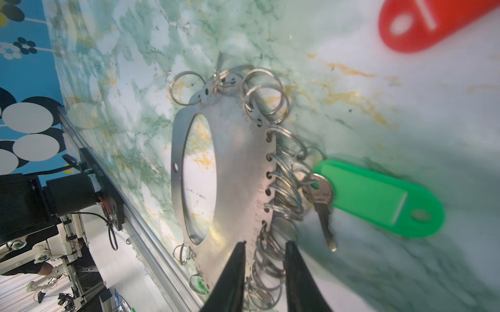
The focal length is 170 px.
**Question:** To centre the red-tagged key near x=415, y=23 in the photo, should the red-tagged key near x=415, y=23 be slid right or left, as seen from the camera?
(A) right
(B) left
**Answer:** (B)

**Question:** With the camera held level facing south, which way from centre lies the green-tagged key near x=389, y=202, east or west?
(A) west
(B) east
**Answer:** (A)

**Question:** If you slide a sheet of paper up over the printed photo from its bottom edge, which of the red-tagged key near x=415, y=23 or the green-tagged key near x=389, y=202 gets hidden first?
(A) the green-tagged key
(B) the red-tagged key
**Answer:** (A)

